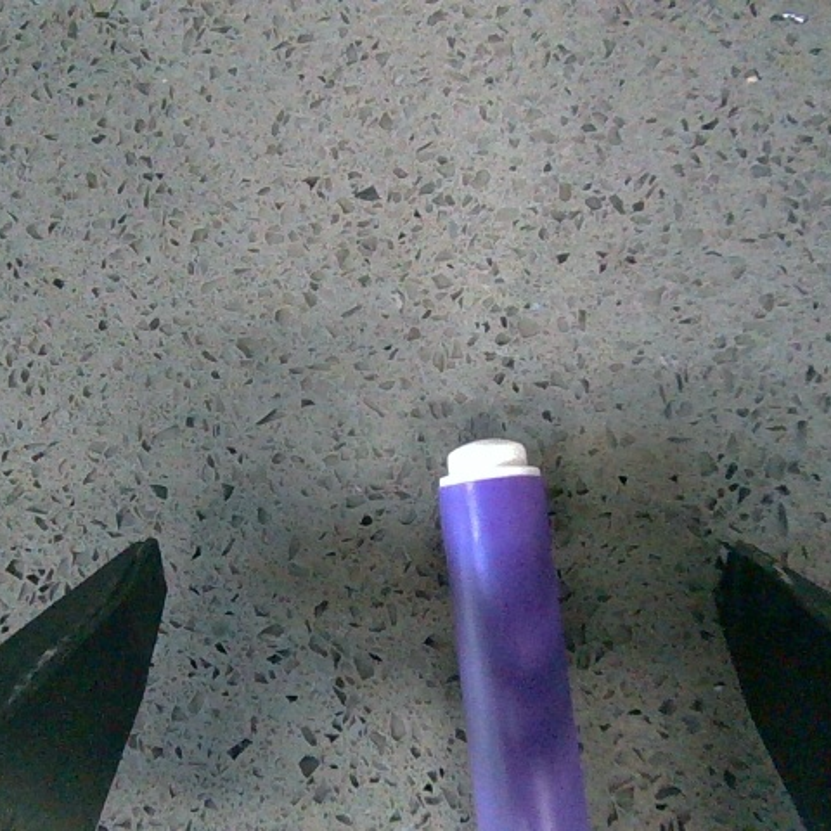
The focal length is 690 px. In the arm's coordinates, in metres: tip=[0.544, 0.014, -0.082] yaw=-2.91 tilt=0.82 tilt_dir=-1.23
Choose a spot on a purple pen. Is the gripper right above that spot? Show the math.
Purple pen: at (509, 658)
Spot straight below the gripper: (430, 570)
Error right in the image ~ 0.011 m
Error up in the image ~ -0.012 m
Image right, in the arm's axes = (cos(yaw), sin(yaw)) = (cos(-2.91), sin(-2.91)) = (-0.973, -0.230)
Image up, in the arm's axes = (-sin(yaw), cos(yaw)) = (0.230, -0.973)
Move = error right * image right + error up * image up = 0.011 * (-0.973, -0.230) + (-0.012) * (0.230, -0.973) = (-0.013, 0.009) m
New position = tip + move = (0.544, 0.014) + (-0.013, 0.009) = (0.531, 0.023) m
Distance to move = sqrt((-0.013)**2 + 0.009**2) = 0.016 m
Lined up (within 0.02 m)? 0.016 < 0.02, so yes
